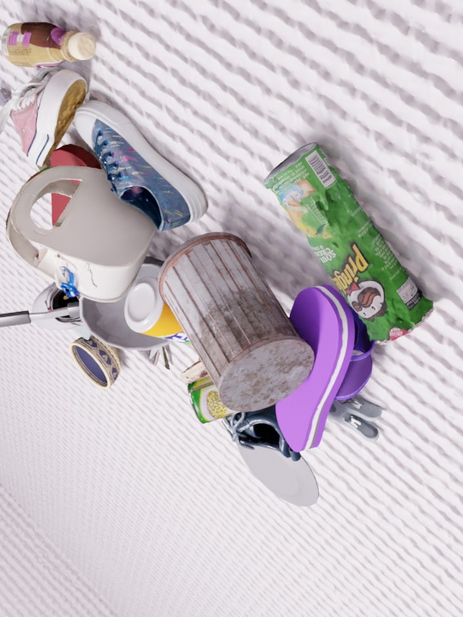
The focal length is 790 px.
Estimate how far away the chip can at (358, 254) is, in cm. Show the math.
Edge pixels: (284, 158), (409, 331)
True size across the view: about 22.8 cm
Size in pixels = sqrt((409 - 284)^2 + (331 - 158)^2) = 213 px
Depth = focal length * true size / size in pixels = 790 * 22.8 / 213 = 84.6 cm
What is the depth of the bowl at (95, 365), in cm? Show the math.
Edge pixels: (75, 339), (116, 380)
True size across the view: about 11.2 cm
Size in pixels = sqrt((116 - 75)^2 + (380 - 339)^2) = 58 px
Depth = focal length * true size / size in pixels = 790 * 11.2 / 58 = 152.6 cm
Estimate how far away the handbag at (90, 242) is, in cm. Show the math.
Edge pixels: (22, 187), (136, 275)
True size across the view: about 20.2 cm
Size in pixels = sqrt((136 - 22)^2 + (275 - 187)^2) = 144 px
Depth = focal length * true size / size in pixels = 790 * 20.2 / 144 = 110.8 cm
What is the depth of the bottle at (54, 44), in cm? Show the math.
Edge pixels: (1, 44), (95, 44)
True size across the view: about 12.5 cm
Size in pixels = 95 - 1 = 94 px
Depth = focal length * true size / size in pixels = 790 * 12.5 / 94 = 105.1 cm
